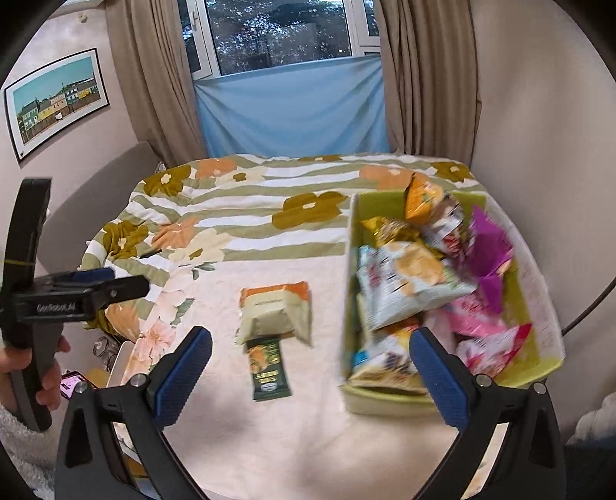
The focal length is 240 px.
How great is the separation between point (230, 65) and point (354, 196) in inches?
56.69

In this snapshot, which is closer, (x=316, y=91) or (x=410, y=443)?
(x=410, y=443)

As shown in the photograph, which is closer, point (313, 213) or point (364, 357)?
point (364, 357)

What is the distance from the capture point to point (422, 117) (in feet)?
3.461

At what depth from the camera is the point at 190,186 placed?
107.8 cm

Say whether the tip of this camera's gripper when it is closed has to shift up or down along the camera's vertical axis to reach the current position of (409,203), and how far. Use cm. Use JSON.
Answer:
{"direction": "up", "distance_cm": 11.0}

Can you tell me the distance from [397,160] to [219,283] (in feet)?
3.370

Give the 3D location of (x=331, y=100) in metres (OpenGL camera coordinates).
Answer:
(0.133, 0.941, -1.152)

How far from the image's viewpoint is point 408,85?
2.985 ft

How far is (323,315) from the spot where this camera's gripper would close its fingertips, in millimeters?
226

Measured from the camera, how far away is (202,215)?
97.1cm

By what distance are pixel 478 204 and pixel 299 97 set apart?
126.3 centimetres

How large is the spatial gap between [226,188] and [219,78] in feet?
2.690

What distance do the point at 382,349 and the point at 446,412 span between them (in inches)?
5.93

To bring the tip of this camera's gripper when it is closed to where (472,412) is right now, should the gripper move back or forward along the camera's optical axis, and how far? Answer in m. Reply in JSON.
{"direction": "back", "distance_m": 0.078}

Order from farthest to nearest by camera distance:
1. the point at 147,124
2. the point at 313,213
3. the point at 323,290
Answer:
1. the point at 147,124
2. the point at 313,213
3. the point at 323,290

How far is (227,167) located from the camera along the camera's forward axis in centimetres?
115.6

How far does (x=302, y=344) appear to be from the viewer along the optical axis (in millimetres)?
322

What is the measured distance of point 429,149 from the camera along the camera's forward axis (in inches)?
46.15

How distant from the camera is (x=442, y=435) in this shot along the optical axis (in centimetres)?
18.9

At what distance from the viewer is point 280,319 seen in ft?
1.017

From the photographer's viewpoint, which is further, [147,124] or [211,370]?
[147,124]

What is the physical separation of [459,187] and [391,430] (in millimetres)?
963

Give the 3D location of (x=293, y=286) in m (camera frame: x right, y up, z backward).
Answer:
(-0.022, -0.038, -0.348)

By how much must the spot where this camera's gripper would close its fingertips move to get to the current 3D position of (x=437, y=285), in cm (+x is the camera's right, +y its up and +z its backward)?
(12.1, 1.3, -7.1)

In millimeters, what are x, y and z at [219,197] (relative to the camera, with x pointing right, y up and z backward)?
(-406, 287, -1002)

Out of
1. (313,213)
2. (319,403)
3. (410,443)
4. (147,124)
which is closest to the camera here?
(410,443)
